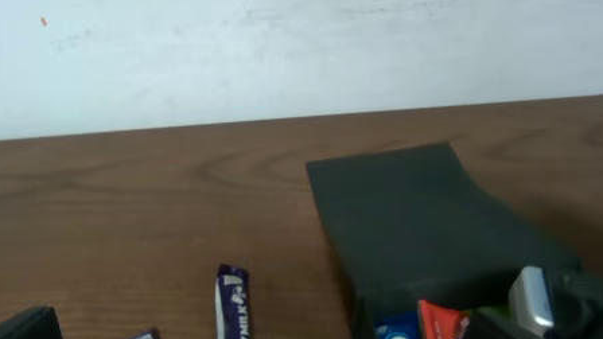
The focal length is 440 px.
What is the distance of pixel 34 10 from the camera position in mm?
544

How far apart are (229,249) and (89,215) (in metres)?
0.194

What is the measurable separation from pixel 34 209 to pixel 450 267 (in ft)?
1.661

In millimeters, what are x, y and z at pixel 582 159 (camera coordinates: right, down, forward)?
(361, -13, 600)

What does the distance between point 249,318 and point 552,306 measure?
0.882ft

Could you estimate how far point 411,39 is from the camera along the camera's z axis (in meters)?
0.633

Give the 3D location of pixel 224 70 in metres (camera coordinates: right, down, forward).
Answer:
(-0.113, -0.144, 0.630)

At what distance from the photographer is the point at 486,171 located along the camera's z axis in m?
0.586

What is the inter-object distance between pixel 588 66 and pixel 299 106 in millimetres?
435

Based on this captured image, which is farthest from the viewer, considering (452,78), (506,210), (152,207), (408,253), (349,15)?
(452,78)

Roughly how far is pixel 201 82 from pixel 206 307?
336 mm

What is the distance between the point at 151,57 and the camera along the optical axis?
1.985ft

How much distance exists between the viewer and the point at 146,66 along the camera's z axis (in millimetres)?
613

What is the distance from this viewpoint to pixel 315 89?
2.188ft

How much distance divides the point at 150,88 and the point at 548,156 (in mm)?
558

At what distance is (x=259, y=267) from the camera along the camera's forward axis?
0.486m

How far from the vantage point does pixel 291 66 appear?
0.639 meters

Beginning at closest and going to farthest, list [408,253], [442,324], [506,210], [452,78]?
1. [442,324]
2. [408,253]
3. [506,210]
4. [452,78]

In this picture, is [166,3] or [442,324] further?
[166,3]

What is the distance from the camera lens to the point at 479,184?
0.569 m

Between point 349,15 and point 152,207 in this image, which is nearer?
point 152,207

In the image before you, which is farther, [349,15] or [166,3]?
[349,15]

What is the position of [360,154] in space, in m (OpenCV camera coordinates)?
(0.078, -0.021, 0.609)
